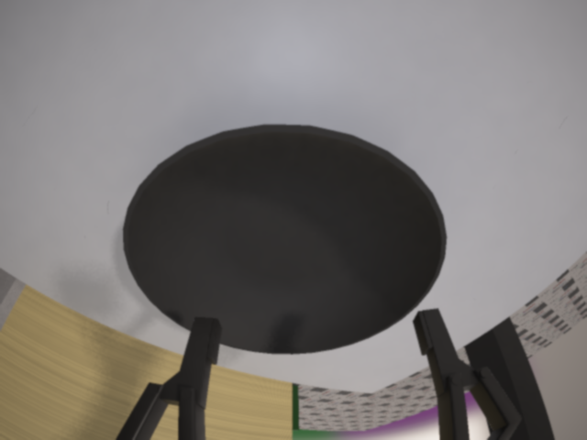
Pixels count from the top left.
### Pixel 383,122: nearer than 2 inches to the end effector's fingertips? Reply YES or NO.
NO

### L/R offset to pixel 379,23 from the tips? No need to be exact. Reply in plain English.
The side offset from the fingertips to pixel 379,23 works out to 1 inch right.

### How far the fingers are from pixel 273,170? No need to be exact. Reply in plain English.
Distance from the fingertips to pixel 273,170: 3 inches.

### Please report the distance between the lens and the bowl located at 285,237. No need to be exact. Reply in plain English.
The distance from the camera to the bowl comes out to 7 inches.

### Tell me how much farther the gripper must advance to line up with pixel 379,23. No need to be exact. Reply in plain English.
In the gripper's forward direction, the gap from the tips to pixel 379,23 measures 3 inches.

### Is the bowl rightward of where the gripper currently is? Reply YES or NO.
NO

